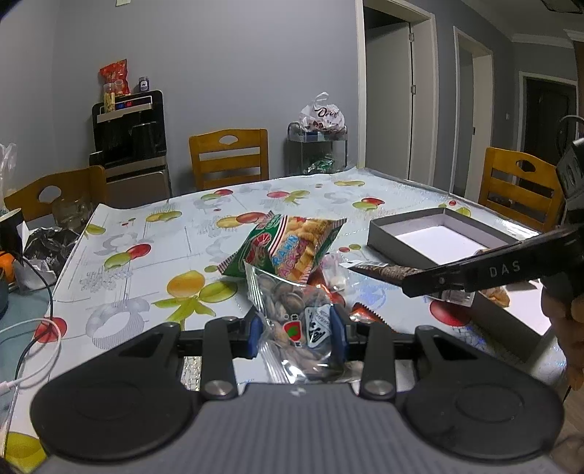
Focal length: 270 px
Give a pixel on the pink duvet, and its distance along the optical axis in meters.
Pink duvet not found
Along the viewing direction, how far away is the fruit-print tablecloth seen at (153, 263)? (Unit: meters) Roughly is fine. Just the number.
0.38
